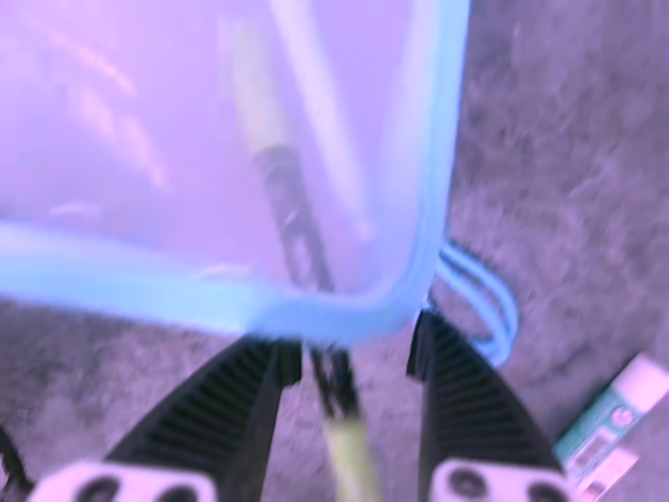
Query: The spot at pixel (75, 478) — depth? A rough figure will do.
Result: About 0.07 m.
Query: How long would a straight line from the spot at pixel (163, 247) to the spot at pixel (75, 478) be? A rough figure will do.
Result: About 0.16 m.
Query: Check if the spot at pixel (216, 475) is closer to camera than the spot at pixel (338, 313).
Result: Yes.
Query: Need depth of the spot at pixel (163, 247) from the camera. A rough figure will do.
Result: About 0.22 m.
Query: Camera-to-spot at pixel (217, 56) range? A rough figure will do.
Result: About 0.19 m.
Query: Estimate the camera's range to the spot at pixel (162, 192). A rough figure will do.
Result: About 0.21 m.
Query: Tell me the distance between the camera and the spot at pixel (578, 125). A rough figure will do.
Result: About 0.21 m.
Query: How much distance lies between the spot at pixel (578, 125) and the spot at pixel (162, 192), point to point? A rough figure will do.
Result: About 0.18 m.
